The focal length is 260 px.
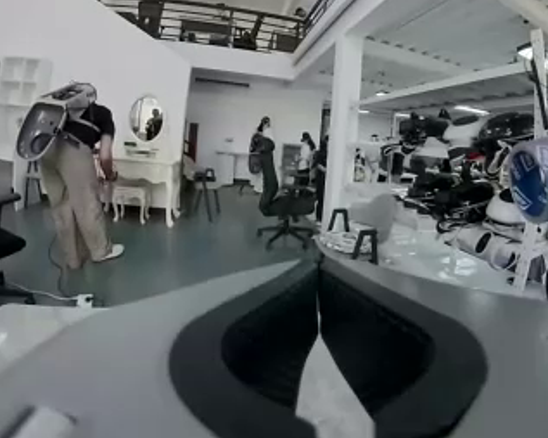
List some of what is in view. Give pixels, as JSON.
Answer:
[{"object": "tape", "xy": [545, 179]}]

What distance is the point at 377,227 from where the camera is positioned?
1789mm

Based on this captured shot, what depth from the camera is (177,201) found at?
11.863 ft

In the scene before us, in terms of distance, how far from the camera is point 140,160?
307.2cm

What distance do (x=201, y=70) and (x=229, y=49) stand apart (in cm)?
73.4

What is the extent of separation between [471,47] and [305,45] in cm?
262.3

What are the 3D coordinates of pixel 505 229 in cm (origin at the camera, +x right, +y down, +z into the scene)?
(109.7, 13.0, 101.3)

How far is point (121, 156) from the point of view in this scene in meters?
3.204

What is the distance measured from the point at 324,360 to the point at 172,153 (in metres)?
3.406

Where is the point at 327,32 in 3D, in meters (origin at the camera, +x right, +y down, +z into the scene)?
(0.654, -2.408, 2.765)

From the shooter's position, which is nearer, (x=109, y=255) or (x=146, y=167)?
(x=109, y=255)

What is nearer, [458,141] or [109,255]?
[458,141]

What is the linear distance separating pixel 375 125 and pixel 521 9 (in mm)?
4539

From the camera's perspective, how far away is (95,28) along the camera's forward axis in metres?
2.627

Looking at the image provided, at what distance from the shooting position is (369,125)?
18.367ft

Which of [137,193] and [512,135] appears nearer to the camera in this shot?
[512,135]

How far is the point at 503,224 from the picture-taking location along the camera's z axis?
102.1 cm

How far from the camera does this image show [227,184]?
5.855m
